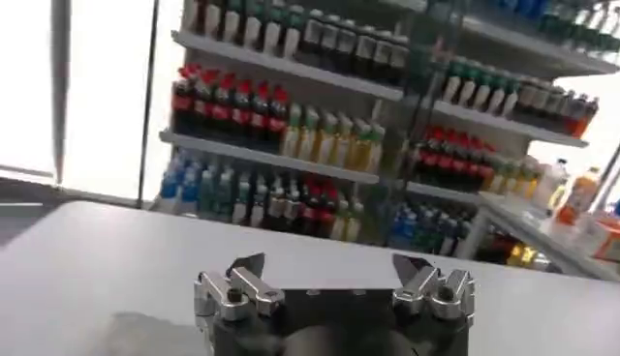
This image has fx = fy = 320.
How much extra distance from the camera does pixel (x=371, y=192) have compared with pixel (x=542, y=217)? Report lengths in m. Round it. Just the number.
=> 0.3
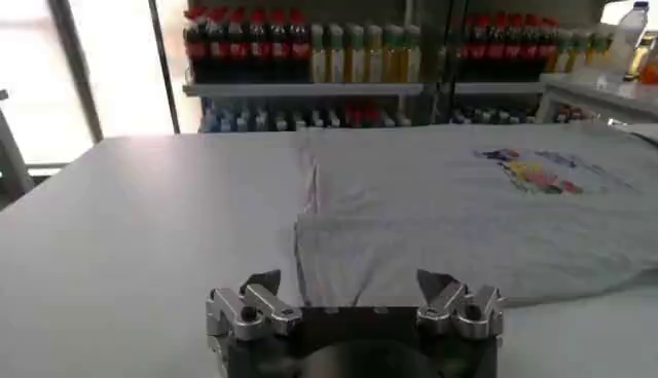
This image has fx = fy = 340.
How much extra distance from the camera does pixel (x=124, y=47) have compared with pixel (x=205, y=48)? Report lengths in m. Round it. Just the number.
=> 0.5
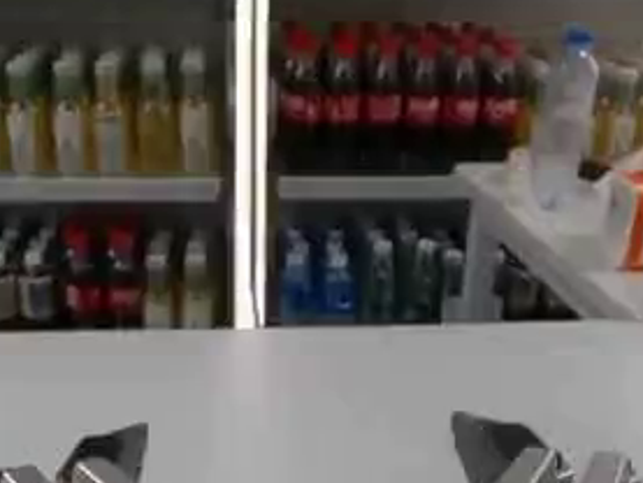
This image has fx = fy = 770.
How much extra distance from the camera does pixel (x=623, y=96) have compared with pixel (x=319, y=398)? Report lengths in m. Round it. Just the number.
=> 0.9
